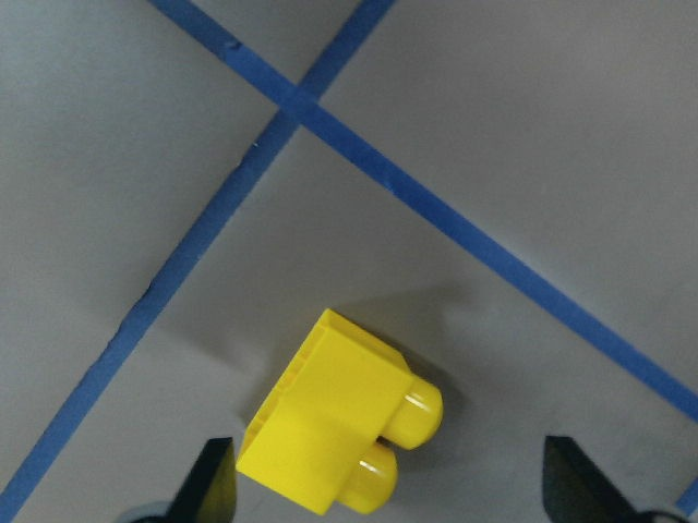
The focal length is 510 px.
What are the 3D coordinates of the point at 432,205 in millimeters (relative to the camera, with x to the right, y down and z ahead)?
(32, -23, 200)

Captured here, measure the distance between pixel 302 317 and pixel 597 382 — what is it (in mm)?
127

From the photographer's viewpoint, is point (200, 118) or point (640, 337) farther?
point (640, 337)

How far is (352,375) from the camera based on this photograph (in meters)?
0.178

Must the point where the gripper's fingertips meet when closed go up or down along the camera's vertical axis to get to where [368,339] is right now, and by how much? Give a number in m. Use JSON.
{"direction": "up", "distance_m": 0.029}

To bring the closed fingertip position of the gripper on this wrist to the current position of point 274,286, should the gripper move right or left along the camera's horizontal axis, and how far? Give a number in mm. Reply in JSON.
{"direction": "left", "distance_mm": 43}

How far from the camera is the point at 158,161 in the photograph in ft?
0.631

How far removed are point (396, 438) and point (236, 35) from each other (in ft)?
0.530

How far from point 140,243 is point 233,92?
0.068 meters

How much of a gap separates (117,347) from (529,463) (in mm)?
179

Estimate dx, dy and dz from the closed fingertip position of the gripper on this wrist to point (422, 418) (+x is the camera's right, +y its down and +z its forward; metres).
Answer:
(0.014, 0.000, 0.027)

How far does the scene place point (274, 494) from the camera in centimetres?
21.4

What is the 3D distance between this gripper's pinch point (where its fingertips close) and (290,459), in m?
0.041

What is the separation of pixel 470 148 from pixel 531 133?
0.082ft

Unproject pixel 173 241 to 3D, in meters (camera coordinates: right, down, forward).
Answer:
(-0.069, -0.009, 0.197)

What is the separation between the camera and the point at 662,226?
0.677ft

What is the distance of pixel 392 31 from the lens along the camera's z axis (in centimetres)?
19.1

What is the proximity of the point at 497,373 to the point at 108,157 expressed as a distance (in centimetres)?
17.7

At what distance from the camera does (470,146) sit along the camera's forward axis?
0.650 ft

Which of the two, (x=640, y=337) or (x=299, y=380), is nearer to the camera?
(x=299, y=380)

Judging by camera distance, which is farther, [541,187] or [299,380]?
[541,187]

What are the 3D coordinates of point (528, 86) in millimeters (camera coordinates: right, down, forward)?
(69, -69, 197)

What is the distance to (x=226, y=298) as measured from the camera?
20.1 cm

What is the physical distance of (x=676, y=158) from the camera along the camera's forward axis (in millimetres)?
203

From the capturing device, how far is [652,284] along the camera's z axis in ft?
0.687
